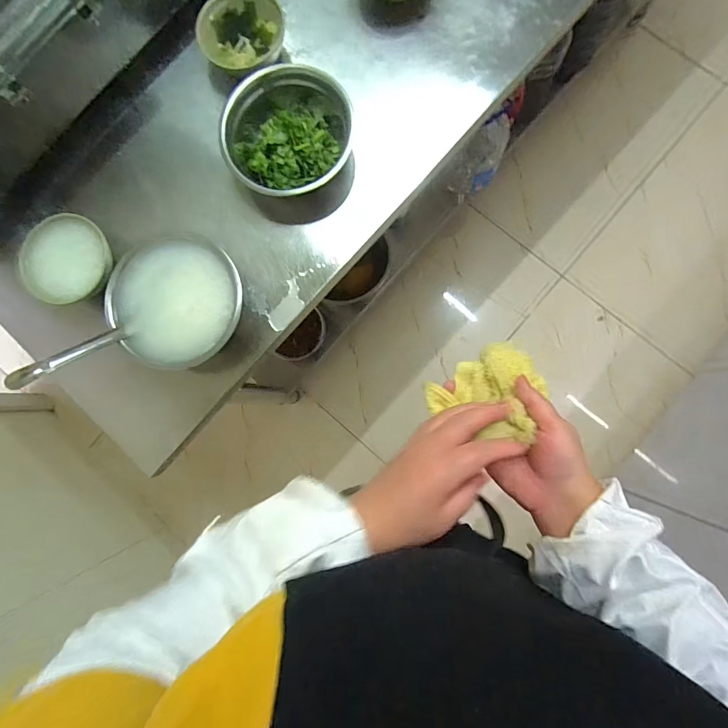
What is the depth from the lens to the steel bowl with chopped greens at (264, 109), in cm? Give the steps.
Edges: (285, 64), (285, 197)
Actual size across the view: about 17.1 cm
Size in pixels = 197 - 64 = 133 px
Focal length: about 420 px
Distance = focal length * actual size / size in pixels = 420 * 17.1 / 133 = 54.0 cm
